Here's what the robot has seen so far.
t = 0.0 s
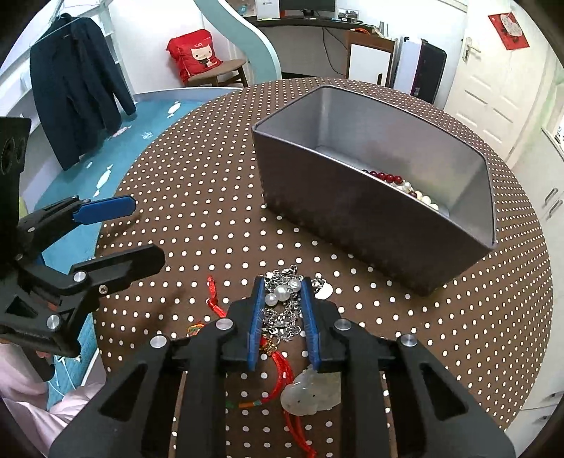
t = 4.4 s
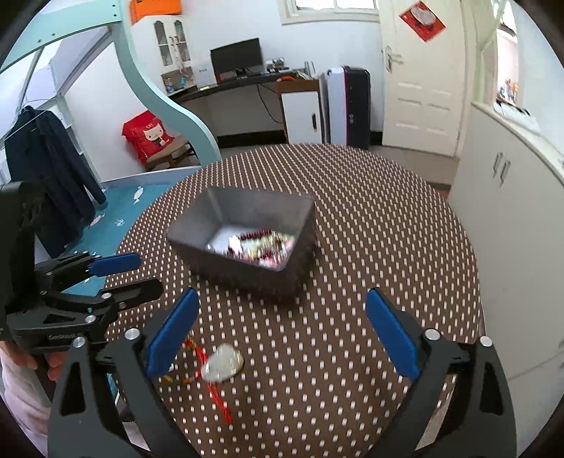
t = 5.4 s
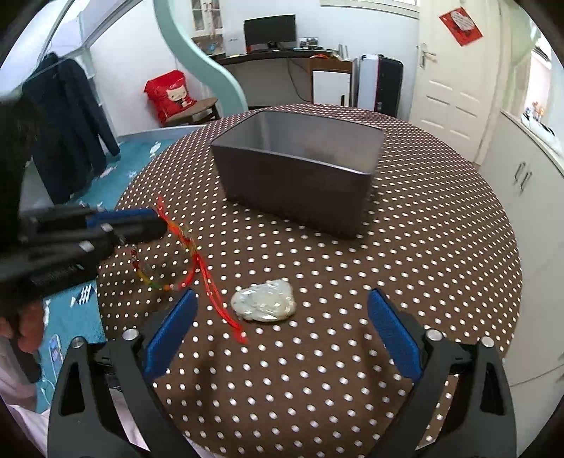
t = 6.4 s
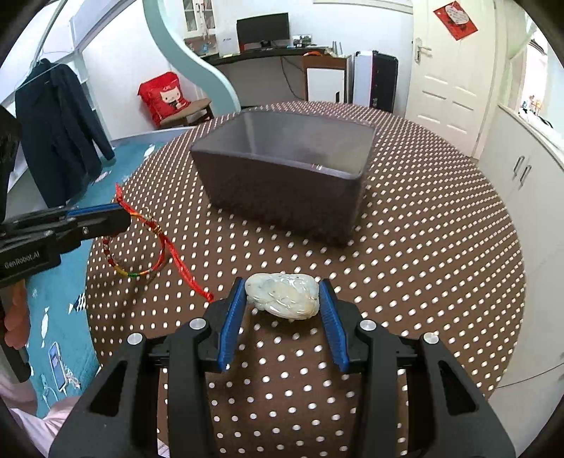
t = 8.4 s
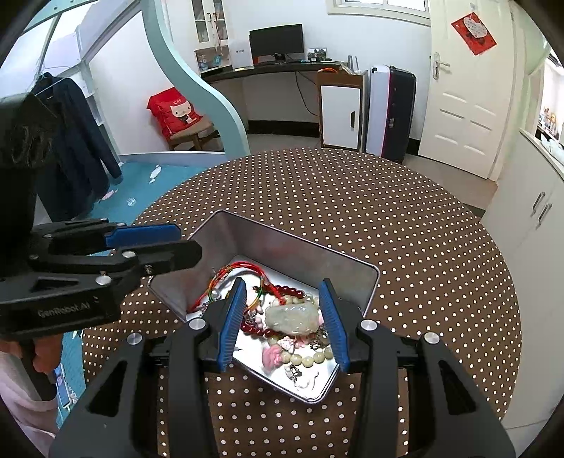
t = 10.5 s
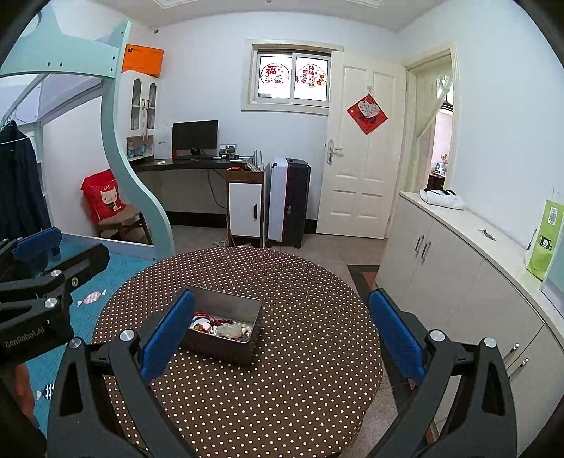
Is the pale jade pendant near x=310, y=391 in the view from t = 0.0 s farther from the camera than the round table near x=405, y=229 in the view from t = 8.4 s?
Nope.
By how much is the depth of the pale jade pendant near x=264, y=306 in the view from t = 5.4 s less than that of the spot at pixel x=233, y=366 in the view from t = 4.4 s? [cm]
2.4 centimeters.
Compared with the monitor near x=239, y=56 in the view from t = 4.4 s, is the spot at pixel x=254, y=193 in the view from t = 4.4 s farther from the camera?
Nope.
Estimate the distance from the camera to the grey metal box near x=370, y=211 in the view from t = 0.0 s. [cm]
About 10.1 centimeters.
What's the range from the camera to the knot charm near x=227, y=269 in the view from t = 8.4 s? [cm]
About 20.9 centimeters.
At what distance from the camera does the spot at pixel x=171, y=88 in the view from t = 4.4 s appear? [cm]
About 156.2 centimeters.
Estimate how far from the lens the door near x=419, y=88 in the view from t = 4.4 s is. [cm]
About 134.5 centimeters.
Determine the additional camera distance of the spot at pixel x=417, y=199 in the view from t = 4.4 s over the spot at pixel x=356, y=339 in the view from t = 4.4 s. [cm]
About 11.6 centimeters.
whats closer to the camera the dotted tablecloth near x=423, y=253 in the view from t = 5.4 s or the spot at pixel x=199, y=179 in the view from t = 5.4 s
The dotted tablecloth near x=423, y=253 in the view from t = 5.4 s.
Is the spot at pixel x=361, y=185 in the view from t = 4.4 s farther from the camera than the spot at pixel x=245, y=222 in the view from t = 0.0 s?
Yep.
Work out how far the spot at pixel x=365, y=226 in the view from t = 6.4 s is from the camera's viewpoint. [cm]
About 17.9 centimeters.
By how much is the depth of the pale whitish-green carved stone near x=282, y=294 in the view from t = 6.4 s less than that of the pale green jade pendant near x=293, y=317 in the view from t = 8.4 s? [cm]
5.0 centimeters.
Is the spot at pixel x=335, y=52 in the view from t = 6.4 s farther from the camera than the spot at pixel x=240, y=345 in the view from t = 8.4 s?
Yep.
